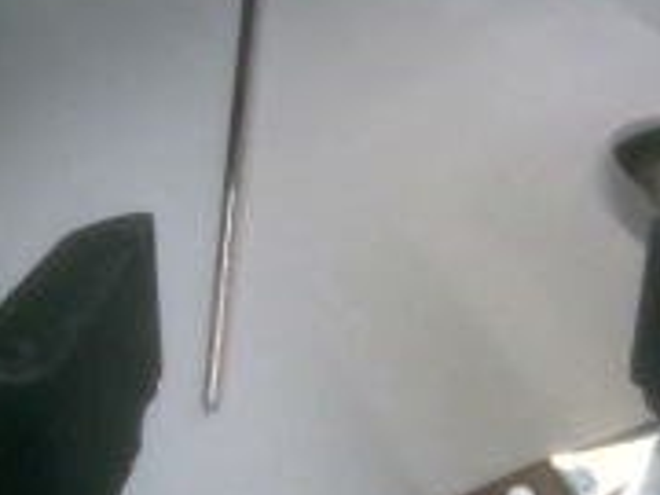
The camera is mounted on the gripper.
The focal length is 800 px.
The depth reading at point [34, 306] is 3.0 in.
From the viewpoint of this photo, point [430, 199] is 9.0 in away.
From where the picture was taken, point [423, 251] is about 8.6 in away.
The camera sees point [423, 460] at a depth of 7.3 in.
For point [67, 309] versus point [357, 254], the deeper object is point [357, 254].
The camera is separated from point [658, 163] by 8.5 in.
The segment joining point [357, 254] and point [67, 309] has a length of 5.9 in.
